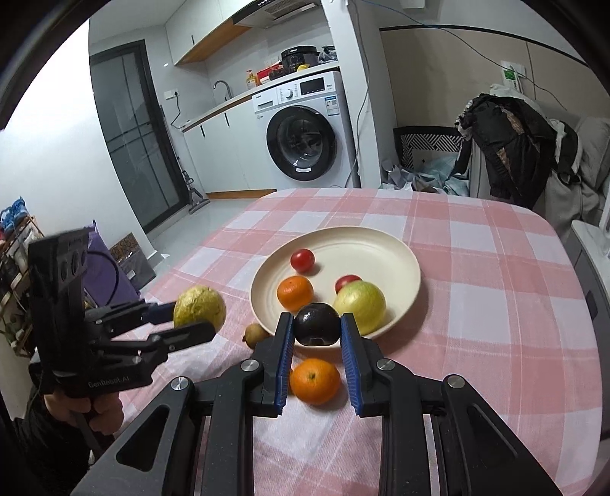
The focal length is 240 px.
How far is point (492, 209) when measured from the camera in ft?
1.101

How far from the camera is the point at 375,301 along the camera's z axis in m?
0.193

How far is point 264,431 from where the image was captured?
158 mm

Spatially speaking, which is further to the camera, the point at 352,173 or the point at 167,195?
the point at 167,195

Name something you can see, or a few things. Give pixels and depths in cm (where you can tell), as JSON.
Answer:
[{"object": "cream oval plate", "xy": [385, 244], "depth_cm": 29.4}, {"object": "small brownish fruit", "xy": [256, 335]}, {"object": "pale green-yellow apple-like fruit", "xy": [360, 307], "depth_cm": 19.1}]

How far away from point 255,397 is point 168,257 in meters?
1.775

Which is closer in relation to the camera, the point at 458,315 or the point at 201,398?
the point at 201,398

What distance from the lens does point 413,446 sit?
0.041 meters

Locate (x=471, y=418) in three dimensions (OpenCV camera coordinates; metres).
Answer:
(0.049, 0.048, 0.049)

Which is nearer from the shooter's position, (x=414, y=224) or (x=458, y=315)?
(x=458, y=315)

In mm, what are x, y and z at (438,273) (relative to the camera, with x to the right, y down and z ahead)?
(148, 11, 256)

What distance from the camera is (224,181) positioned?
196.2 cm

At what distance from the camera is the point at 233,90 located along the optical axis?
1751 millimetres

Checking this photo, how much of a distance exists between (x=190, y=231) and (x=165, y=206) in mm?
578

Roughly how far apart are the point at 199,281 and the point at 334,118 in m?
1.077

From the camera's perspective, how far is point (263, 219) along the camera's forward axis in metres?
0.478

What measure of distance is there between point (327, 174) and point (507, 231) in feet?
3.687

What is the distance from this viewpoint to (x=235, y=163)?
1.732m
